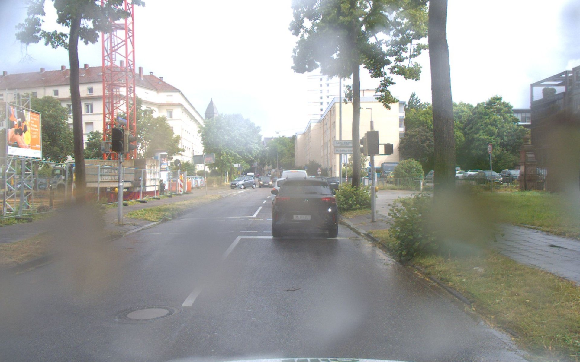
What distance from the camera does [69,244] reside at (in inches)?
434

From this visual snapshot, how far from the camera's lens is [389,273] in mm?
8001

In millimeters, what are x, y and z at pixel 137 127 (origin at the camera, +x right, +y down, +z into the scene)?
(-15453, -4780, 48011)

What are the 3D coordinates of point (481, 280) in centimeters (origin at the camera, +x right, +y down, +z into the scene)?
(258, 135, 673)

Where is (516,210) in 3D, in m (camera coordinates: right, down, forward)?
(7.52, 1.05, 16.55)

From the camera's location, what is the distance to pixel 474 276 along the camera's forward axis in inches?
281

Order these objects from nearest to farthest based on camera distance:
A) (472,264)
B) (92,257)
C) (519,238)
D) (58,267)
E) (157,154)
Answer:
(472,264) → (58,267) → (519,238) → (92,257) → (157,154)

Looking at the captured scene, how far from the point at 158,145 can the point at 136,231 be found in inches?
1503

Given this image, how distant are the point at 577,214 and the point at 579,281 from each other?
28.6 feet

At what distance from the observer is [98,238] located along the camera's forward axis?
12465 millimetres

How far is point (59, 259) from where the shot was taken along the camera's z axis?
32.9ft

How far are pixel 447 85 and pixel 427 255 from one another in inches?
122

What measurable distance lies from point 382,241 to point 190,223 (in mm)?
8317

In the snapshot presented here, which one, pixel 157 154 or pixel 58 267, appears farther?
pixel 157 154

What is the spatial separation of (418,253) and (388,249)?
96cm

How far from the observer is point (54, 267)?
30.2ft

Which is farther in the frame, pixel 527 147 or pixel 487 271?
pixel 527 147

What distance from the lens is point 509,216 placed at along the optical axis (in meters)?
14.7

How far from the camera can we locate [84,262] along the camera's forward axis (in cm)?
1307

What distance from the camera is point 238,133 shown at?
7422cm

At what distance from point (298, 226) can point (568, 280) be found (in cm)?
677

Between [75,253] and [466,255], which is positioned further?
[75,253]

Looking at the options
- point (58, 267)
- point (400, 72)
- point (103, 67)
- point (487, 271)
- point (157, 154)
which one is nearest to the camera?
point (487, 271)
